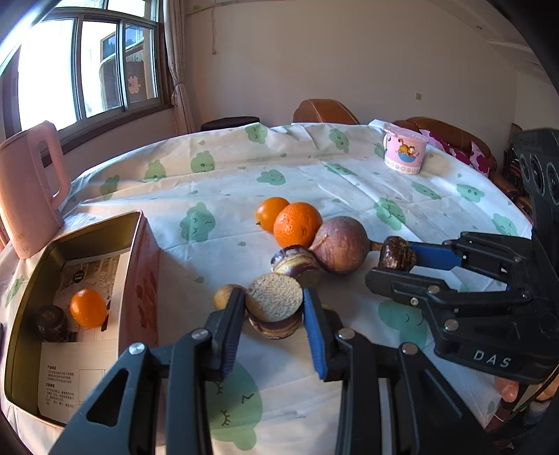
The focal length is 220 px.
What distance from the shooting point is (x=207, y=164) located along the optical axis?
354 mm

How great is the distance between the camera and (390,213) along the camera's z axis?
0.789 feet

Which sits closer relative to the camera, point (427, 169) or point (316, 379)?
point (316, 379)

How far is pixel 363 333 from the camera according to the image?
13.3cm

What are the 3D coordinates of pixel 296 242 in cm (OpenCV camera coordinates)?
(1.9, 0.2, 17.4)

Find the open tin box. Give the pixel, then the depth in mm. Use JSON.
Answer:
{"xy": [135, 245], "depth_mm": 142}

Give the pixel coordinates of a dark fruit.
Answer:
(51,322)

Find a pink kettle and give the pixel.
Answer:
(28, 189)

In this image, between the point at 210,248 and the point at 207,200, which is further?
the point at 207,200

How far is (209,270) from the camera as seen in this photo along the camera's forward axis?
0.600 feet

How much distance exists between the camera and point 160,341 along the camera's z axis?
5.01 inches

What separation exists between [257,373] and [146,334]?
7.7 centimetres

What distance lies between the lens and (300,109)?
5.136 ft

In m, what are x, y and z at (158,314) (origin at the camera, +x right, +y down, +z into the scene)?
(-0.092, 0.060, 0.145)

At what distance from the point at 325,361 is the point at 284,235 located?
121 millimetres

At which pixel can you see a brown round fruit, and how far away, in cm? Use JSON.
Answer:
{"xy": [341, 243], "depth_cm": 14.7}

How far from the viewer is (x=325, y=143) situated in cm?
39.9

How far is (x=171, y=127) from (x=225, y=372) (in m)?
2.393

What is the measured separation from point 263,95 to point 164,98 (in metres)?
1.087

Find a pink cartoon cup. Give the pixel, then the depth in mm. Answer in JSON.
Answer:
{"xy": [405, 147], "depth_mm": 336}

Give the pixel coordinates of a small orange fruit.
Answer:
(88, 308)

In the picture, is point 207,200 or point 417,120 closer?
point 207,200

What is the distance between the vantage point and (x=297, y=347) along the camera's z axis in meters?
0.128
